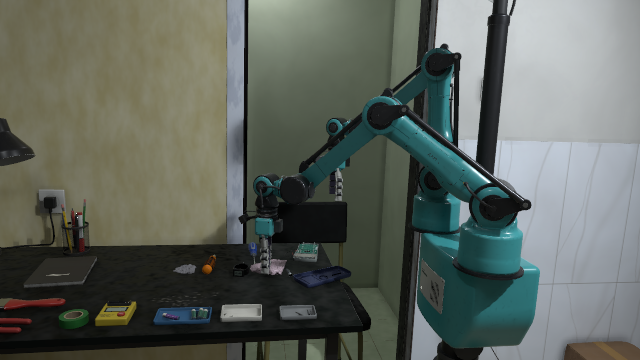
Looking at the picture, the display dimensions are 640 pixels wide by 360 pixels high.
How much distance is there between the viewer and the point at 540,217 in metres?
1.911

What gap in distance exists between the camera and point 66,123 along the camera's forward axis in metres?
1.601

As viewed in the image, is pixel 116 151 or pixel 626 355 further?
pixel 626 355

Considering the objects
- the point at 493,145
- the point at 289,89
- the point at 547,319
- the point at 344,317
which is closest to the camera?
the point at 344,317

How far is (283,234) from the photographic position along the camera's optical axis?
7.210 ft

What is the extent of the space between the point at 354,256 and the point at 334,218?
3.752ft

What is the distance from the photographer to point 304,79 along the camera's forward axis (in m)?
3.037

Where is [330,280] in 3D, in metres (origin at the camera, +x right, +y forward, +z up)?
(0.031, 1.391, -0.299)

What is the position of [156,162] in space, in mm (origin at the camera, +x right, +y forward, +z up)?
(-581, 1665, 62)

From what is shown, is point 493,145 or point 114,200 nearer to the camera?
point 493,145

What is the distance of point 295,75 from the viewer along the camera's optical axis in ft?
9.922

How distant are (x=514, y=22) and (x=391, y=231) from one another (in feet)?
5.315

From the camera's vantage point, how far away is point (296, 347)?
253.7cm

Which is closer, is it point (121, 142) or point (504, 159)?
point (121, 142)

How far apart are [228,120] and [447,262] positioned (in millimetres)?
897

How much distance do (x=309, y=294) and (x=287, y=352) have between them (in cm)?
132.6

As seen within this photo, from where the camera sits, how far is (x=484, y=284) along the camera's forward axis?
1175 mm

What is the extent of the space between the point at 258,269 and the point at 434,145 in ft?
2.134

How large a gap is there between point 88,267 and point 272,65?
190.9cm

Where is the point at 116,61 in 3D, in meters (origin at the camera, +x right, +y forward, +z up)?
(-0.690, 1.587, 0.402)

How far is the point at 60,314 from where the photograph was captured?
1.142m

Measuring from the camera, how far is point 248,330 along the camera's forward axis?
1.098 m

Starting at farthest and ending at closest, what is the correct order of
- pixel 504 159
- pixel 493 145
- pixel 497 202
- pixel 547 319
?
1. pixel 547 319
2. pixel 504 159
3. pixel 493 145
4. pixel 497 202
